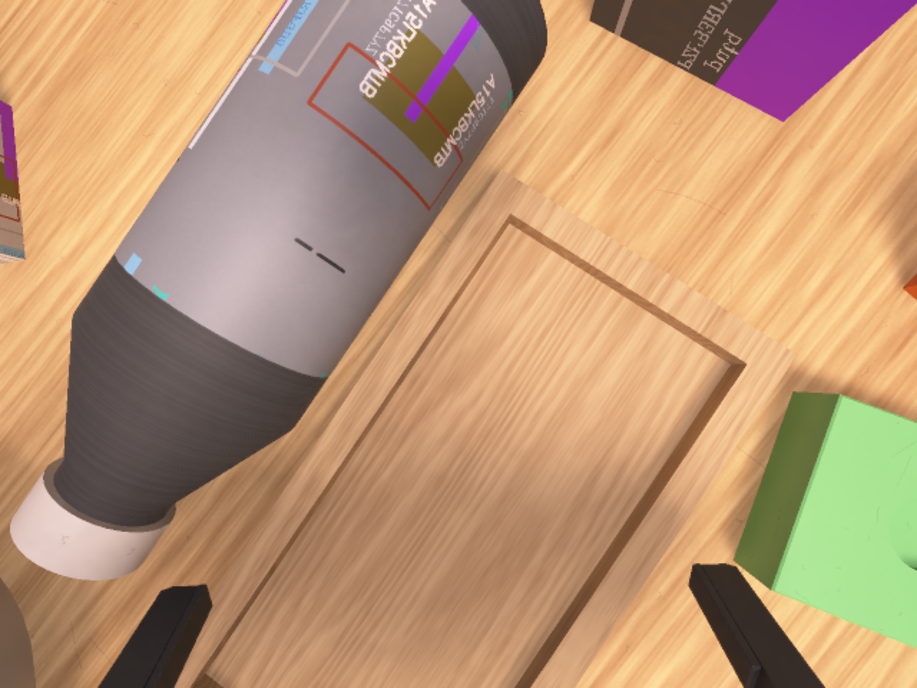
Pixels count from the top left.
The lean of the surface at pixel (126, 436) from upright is 61 deg.
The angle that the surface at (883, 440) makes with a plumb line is 90 deg.
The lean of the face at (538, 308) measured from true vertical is 90 deg.
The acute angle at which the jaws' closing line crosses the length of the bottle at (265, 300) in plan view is 54 deg.
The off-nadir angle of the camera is 6 deg.
